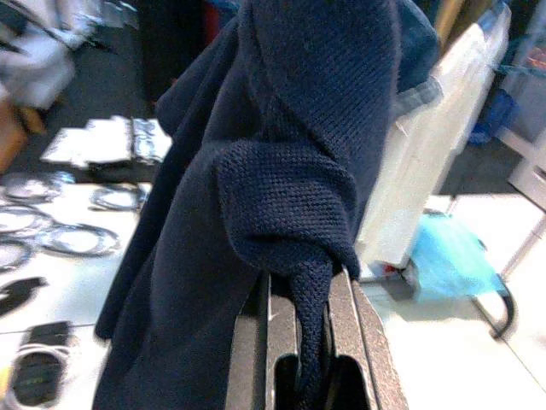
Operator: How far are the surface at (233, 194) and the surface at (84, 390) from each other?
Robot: 904 millimetres
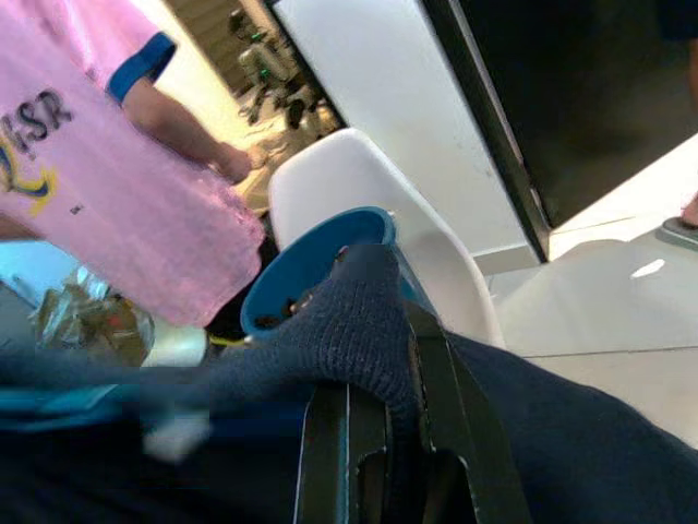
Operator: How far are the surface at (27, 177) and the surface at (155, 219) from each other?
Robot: 191 millimetres
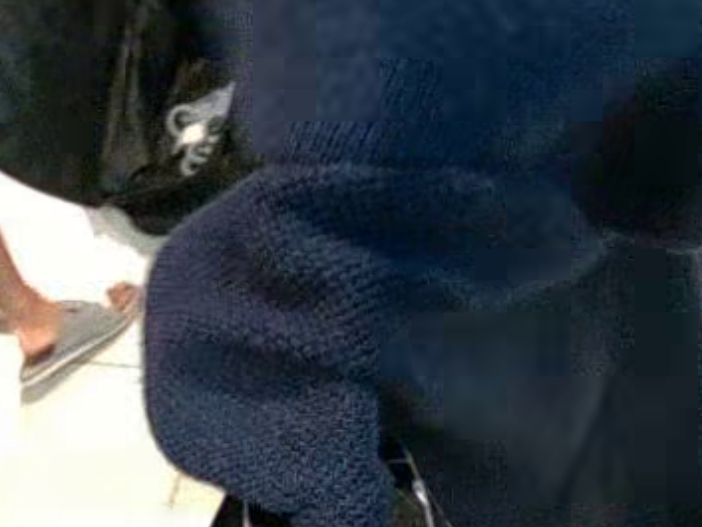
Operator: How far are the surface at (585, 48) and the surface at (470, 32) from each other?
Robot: 16 millimetres
